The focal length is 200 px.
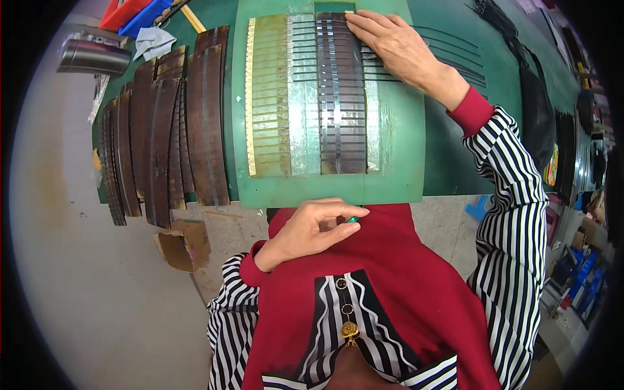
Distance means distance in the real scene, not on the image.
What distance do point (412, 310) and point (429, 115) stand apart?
0.28 m

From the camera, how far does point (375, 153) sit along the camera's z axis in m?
0.28

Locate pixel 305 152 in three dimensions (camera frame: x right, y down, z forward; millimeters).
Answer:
(-15, -64, 283)

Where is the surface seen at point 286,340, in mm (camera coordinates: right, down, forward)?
(-31, 147, 164)

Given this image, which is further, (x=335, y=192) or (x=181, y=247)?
(x=181, y=247)

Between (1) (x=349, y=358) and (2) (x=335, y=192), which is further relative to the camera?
(2) (x=335, y=192)

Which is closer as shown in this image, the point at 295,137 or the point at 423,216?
the point at 295,137

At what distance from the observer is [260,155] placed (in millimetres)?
280

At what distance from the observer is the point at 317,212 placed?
0.26 metres

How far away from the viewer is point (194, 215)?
3.580 feet

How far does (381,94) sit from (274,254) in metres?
0.28

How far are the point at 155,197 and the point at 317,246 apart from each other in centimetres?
29.6

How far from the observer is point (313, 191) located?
301mm

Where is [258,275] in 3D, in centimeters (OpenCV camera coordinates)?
(-8.4, 11.5, 26.7)

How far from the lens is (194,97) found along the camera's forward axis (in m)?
0.25

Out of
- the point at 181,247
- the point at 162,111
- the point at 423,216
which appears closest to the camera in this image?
the point at 162,111

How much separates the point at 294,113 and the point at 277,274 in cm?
22.1

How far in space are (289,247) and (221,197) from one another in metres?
0.14

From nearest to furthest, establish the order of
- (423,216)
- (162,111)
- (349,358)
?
(349,358) < (162,111) < (423,216)

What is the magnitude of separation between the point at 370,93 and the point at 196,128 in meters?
0.27

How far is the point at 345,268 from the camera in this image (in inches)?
8.20

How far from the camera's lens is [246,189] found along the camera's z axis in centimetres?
29.6

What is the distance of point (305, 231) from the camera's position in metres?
0.25
